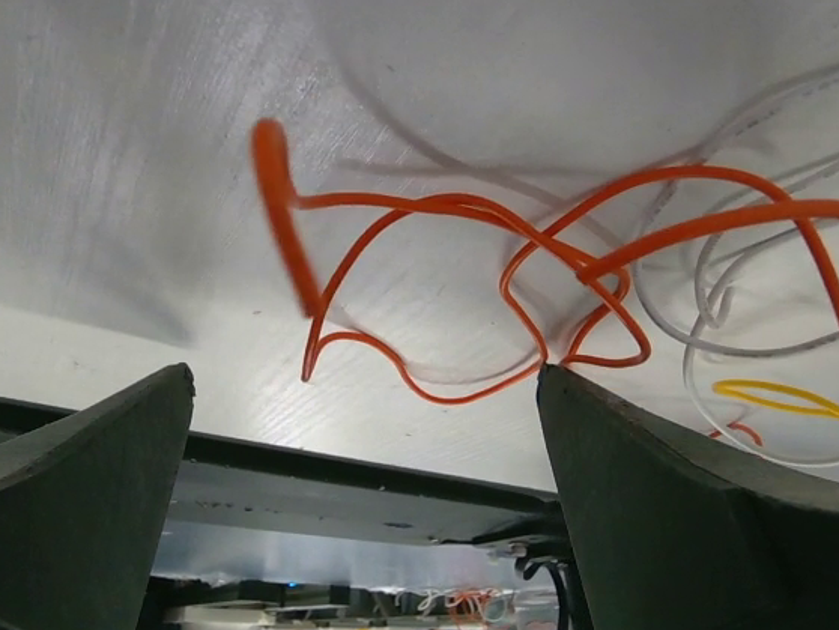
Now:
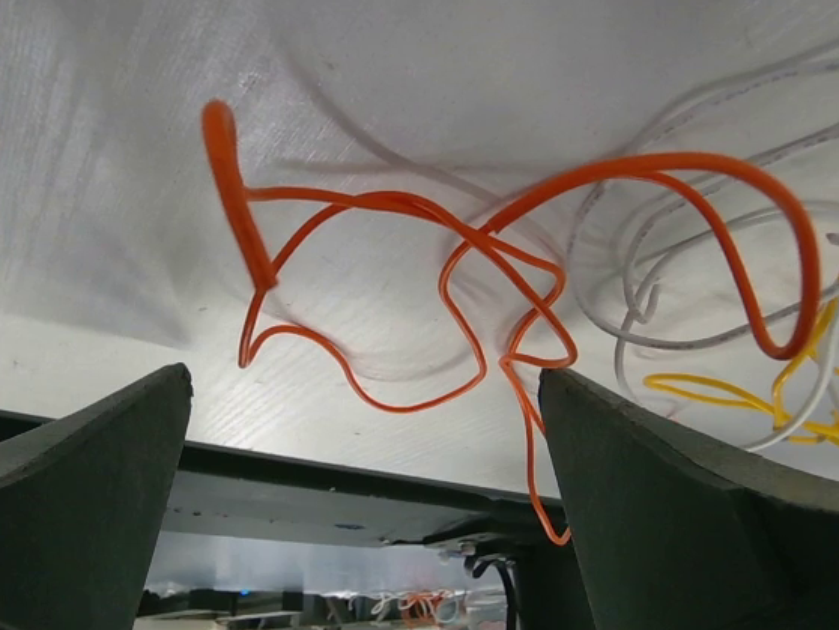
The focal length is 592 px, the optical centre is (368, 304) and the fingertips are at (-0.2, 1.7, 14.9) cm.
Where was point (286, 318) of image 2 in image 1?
[341, 323]
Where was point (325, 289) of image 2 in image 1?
[380, 293]
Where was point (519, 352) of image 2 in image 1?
[581, 353]
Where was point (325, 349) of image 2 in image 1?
[379, 351]
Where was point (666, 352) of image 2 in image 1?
[739, 359]
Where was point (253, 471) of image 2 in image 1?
[304, 469]
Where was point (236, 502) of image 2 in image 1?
[287, 499]
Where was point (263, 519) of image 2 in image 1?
[313, 516]
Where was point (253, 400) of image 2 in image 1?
[305, 401]
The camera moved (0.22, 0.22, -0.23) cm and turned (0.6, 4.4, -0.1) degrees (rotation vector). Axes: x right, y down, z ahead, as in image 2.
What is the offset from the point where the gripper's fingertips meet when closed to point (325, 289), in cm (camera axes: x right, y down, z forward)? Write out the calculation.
In image 1: (380, 293)
Lens distortion: small
With the camera's turn undone = (380, 293) rotated by (-0.6, -4.4, 0.1) degrees = (335, 299)
Disparity in x = 335 - 325 = 10 px
Pixels from centre = 335 - 368 = -33 px
Depth = (focal length * move right - pixels from centre * move ahead) / disparity = (592 * 0.22 - (-33) * (-0.23)) / 10 = (130.24 - 7.59) / 10 = 122.65 / 10 = 12.3 cm
Right of the camera = (x - centre x) * depth / focal length = (325 - 368) * 12.3 / 592 = -0.9 cm
Down from the camera = (y - centre y) * depth / focal length = (289 - 304) * 12.3 / 592 = -0.3 cm
Offset = (right, down, depth) - fingertips = (-0.9, -0.3, 12.3) - (-0.2, 1.7, 14.9) = (-0.7, -2.0, -2.6) cm
Would closing now pinch that exact spot? no
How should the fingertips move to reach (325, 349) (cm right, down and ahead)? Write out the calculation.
In image 1: (379, 351)
Lens distortion: small
With the camera's turn undone = (379, 351) rotated by (-0.6, -4.4, 0.1) degrees = (333, 357)
Disparity in x = 333 - 325 = 8 px, too small to triangulate
Estimated depth ~ 15.5 cm
Right of the camera = (x - centre x) * depth / focal length = (325 - 368) * 15.5 / 592 = -1.1 cm
Down from the camera = (y - centre y) * depth / focal length = (349 - 304) * 15.5 / 592 = 1.2 cm
Offset = (right, down, depth) - fingertips = (-1.1, 1.2, 15.5) - (-0.2, 1.7, 14.9) = (-0.9, -0.5, 0.6) cm
Would closing now pinch that exact spot? maybe
